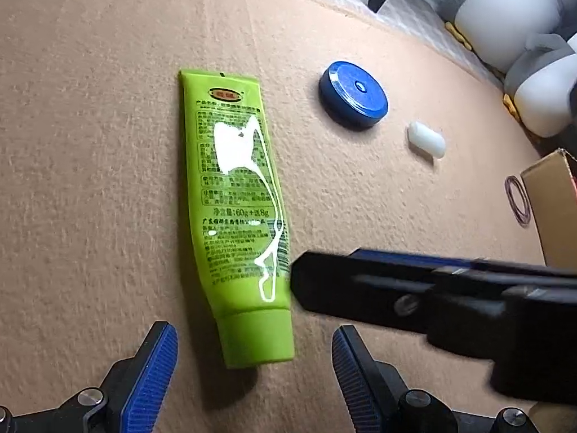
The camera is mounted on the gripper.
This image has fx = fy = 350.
Q1. For a two-finger grasp, how wide is the green tube at (236, 202)?
[A] 8.7cm
[B] 4.2cm
A1. B

Q2. What's the z-distance of the green tube at (236, 202) from the camera?
[A] 14.5cm
[B] 27.1cm
[C] 4.2cm
[D] 7.8cm
A2. A

Q3. Need depth of the tan mat at (1, 193) from the camera.
[A] 5.5cm
[B] 26.0cm
[C] 2.6cm
[D] 12.0cm
A3. D

